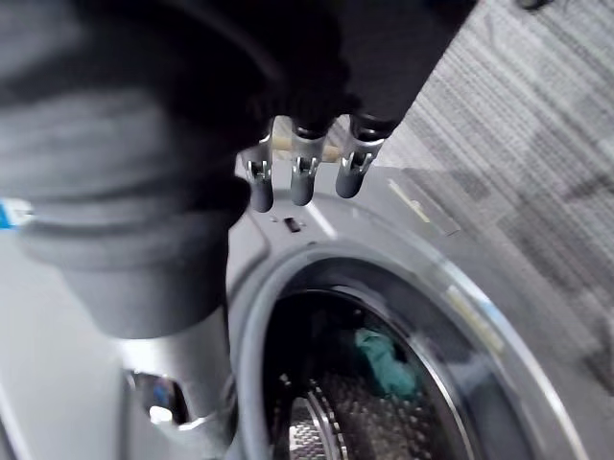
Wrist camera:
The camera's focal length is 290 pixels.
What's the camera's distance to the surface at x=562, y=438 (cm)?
31.8 cm
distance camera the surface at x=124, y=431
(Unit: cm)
13.4 cm
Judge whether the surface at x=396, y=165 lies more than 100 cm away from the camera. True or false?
false
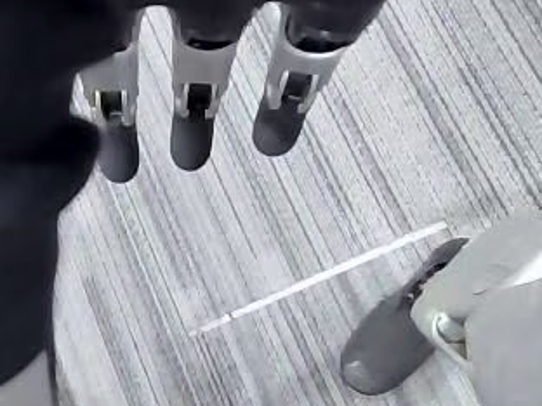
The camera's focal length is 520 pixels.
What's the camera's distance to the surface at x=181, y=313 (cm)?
62.2 cm
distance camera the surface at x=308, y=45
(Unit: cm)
14.1 cm
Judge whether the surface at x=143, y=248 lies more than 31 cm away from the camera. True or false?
true
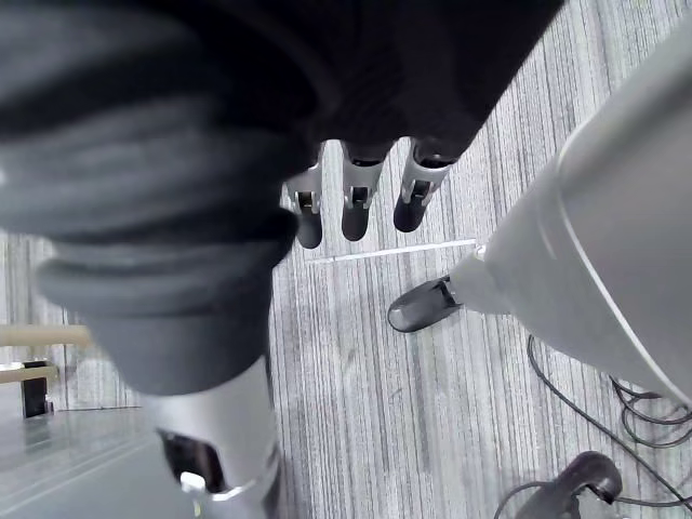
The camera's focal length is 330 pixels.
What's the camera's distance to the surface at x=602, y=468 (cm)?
48.7 cm
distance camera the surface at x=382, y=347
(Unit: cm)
58.4 cm
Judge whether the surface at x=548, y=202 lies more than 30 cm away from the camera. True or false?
false
